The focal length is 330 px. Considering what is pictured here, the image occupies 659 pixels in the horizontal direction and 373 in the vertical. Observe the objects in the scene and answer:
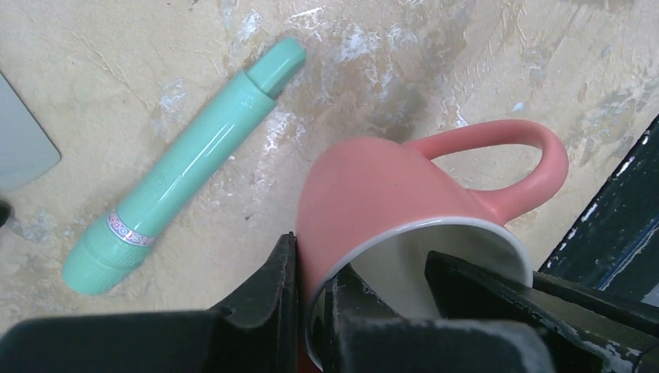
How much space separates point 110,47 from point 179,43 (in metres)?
0.045

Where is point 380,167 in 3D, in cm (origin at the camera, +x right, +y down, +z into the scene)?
(1.7, -0.8, 12.3)

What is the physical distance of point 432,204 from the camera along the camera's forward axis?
0.099m

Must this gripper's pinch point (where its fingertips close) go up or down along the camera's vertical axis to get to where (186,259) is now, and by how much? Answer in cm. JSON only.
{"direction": "down", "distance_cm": 3.6}

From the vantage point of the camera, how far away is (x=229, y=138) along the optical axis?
0.218 metres

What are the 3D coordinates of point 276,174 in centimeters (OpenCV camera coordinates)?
(-4.5, -1.1, 25.8)

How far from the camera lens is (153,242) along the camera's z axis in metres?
0.242

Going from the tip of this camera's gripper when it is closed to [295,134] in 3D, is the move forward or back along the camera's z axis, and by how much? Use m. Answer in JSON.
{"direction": "forward", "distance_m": 0.099}

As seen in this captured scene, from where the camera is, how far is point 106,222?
0.226 m

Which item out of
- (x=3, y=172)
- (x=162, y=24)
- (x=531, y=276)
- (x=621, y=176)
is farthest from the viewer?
(x=621, y=176)

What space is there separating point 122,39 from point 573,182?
1.172 feet

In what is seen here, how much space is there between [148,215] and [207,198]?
0.152 feet

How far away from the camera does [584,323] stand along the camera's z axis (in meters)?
0.089

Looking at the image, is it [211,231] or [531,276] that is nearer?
[531,276]

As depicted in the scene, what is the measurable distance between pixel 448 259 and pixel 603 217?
237mm

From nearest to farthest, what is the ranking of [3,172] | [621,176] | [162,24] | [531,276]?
[531,276]
[162,24]
[3,172]
[621,176]

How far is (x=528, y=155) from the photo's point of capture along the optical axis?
266mm

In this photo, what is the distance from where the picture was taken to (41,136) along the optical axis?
0.764 ft

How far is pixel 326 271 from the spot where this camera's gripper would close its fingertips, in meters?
0.051

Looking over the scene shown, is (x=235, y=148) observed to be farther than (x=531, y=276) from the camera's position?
Yes

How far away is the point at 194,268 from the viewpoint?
286mm

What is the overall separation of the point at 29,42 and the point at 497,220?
291mm

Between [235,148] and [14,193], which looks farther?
[14,193]

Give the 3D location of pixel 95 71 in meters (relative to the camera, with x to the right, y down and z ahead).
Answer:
(-0.162, -0.080, 0.223)

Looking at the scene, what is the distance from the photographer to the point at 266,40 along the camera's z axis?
222 millimetres

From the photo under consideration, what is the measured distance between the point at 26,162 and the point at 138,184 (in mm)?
92

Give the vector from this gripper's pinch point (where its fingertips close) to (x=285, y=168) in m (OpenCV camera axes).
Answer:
(-0.030, -0.040, 0.109)
